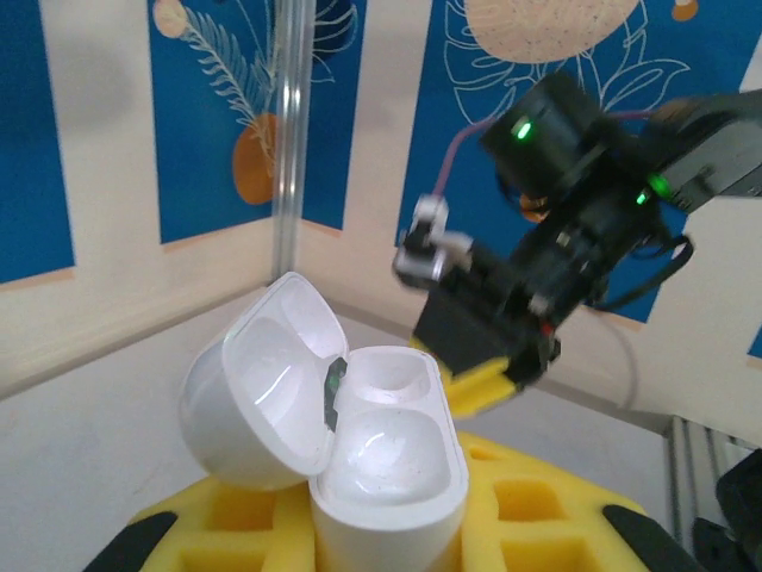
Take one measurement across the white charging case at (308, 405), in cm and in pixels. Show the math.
True size ~ 3.9 cm
Edges: (224, 336), (457, 527)
Size in the image = sqrt((457 - 224)**2 + (527 - 336)**2) = 301 px
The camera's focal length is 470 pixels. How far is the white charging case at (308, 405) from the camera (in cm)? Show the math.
Depth = focal length * true size / size in the image = 470 * 3.9 / 301 = 6.1 cm
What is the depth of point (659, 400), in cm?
68.9
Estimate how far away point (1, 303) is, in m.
0.527
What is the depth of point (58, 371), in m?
0.606
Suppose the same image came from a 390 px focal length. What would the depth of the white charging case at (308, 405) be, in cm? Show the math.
Depth = focal length * true size / size in the image = 390 * 3.9 / 301 = 5.1 cm
